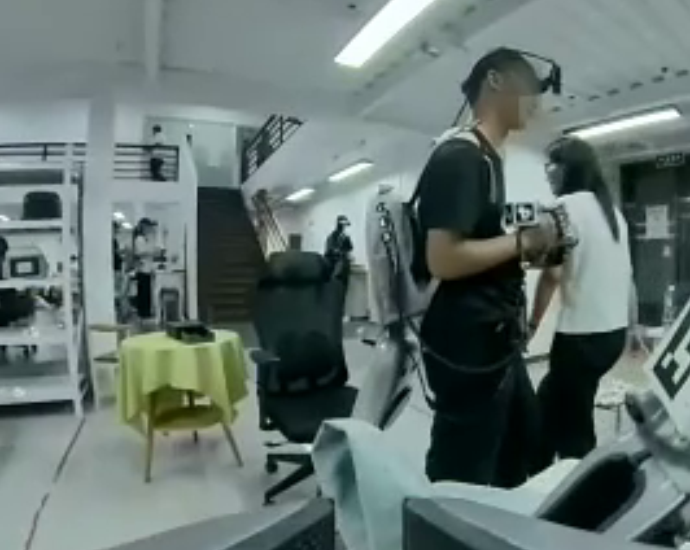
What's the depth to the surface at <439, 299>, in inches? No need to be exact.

42 in.

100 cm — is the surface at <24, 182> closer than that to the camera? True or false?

False.

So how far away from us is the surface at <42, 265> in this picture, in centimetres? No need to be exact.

264 cm.

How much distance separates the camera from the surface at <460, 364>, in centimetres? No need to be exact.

102 cm.

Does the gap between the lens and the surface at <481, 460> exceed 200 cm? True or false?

False.

